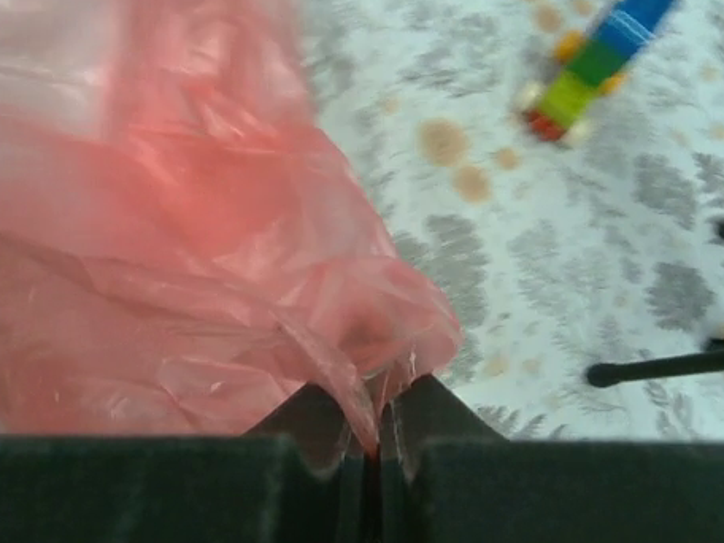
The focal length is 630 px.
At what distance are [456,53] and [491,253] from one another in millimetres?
172

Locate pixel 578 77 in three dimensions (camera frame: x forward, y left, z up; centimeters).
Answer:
(46.6, -16.6, 14.9)

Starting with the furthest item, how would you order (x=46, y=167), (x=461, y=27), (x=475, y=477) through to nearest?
(x=461, y=27) > (x=46, y=167) > (x=475, y=477)

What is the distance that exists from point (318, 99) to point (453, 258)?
16.1cm

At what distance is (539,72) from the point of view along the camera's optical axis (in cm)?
52.1

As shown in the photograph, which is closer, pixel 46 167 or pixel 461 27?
pixel 46 167

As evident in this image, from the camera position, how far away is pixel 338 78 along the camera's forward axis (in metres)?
0.488

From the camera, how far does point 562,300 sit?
48.1 cm

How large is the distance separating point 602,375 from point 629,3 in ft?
0.853

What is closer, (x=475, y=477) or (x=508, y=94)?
(x=475, y=477)

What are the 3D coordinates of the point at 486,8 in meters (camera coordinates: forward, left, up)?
(0.525, -0.108, 0.227)

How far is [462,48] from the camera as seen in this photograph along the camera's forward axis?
513mm

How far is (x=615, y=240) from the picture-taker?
19.66 inches

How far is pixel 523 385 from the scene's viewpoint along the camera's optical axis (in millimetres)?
462

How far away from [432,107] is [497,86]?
2.44 inches

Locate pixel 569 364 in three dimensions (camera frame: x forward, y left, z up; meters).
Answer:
(0.471, -0.158, -0.070)

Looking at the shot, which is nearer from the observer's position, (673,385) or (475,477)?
(475,477)

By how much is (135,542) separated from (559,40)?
57.1 cm

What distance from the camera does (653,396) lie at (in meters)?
0.477

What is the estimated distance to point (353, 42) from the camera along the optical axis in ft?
1.632

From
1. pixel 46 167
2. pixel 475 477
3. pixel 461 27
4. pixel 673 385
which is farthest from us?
pixel 461 27

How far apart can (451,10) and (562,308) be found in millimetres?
266

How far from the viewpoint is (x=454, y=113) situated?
499mm
